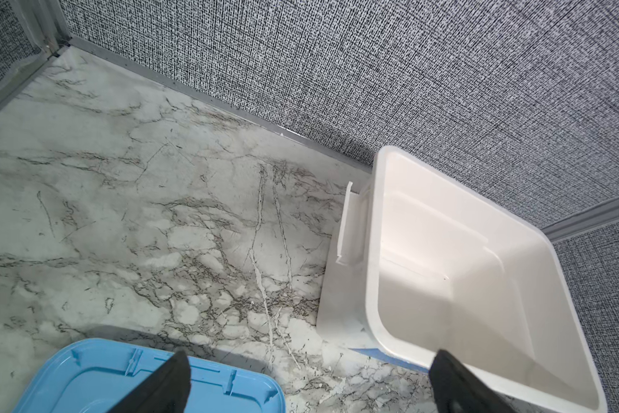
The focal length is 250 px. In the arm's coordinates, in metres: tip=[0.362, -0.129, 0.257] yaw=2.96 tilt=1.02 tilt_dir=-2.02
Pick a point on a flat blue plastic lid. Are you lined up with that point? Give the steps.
Flat blue plastic lid: at (62, 388)
Where the gripper would land if it went straight down: (226, 369)
Offset right in the image ≈ -0.148 m
Offset up in the image ≈ -0.012 m
Image right, in the arm's axes = (cos(yaw), sin(yaw)) = (cos(2.96), sin(2.96)) = (-0.984, 0.181)
Image up, in the arm's axes = (-sin(yaw), cos(yaw)) = (-0.181, -0.984)
Move = offset right × image right + offset up × image up = -0.148 × (-0.984, 0.181) + (-0.012) × (-0.181, -0.984) = (0.148, -0.015) m
Goal = tip + move = (0.362, -0.129) + (0.148, -0.015) = (0.510, -0.144) m
Distance to move = √(0.148² + (-0.015)²) = 0.149 m
Lined up (within 0.02 m)? 0.149 ≥ 0.02, so no
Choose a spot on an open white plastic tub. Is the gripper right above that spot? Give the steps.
Open white plastic tub: at (373, 266)
Where the gripper would land if it went straight down: (226, 369)
Offset right in the image ≈ 0.100 m
Offset up in the image ≈ 0.077 m
Image right, in the arm's axes = (cos(yaw), sin(yaw)) = (cos(2.96), sin(2.96)) = (-0.984, 0.181)
Image up, in the arm's axes = (-sin(yaw), cos(yaw)) = (-0.181, -0.984)
Move = offset right × image right + offset up × image up = 0.100 × (-0.984, 0.181) + 0.077 × (-0.181, -0.984) = (-0.112, -0.058) m
Goal = tip + move = (0.362, -0.129) + (-0.112, -0.058) = (0.250, -0.187) m
Distance to move = √((-0.112)² + (-0.058)²) = 0.126 m
Lined up (within 0.02 m)? 0.126 ≥ 0.02, so no
